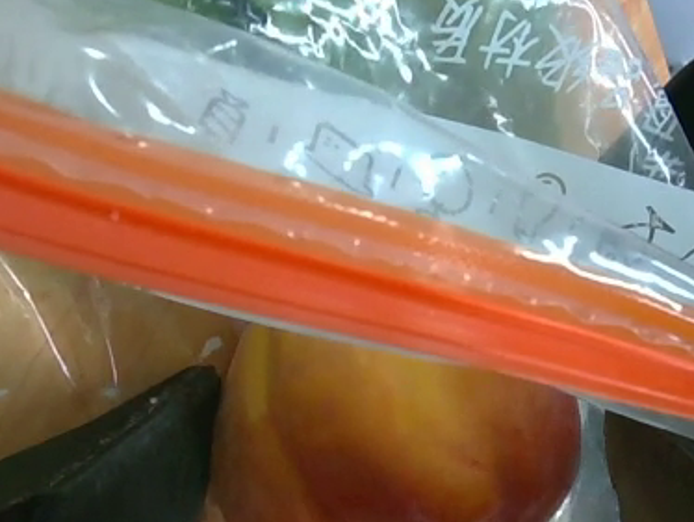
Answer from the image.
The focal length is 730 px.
[request] Estimate the distance between the camera and the spot at 229,253. Use millimetres.
[reply] 69 millimeters
[request] Based on this photo, what's the distance between the spot at 271,192 and the spot at 73,513? Use millimetres.
[reply] 48 millimeters
[request] I wonder if the spot at 383,274 is further away from the camera than the spot at 251,439.
[reply] Nope
[request] In this picture, how far from the camera is the spot at 128,431? Use millimetres.
[reply] 109 millimeters
